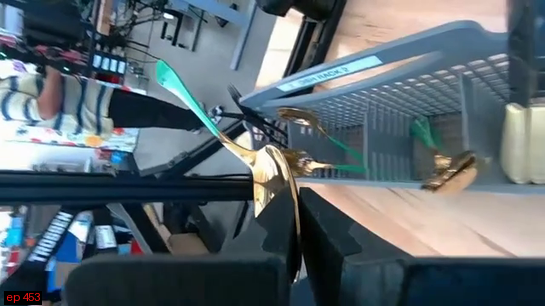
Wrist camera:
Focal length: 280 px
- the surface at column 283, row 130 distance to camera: 14.7 inches
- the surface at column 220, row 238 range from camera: 80.2 inches
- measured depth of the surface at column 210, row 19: 102.4 inches
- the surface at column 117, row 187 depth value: 15.3 inches
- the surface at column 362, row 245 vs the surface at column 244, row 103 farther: The surface at column 244, row 103
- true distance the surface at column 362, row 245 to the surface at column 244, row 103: 11.4 inches
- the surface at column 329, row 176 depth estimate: 13.4 inches
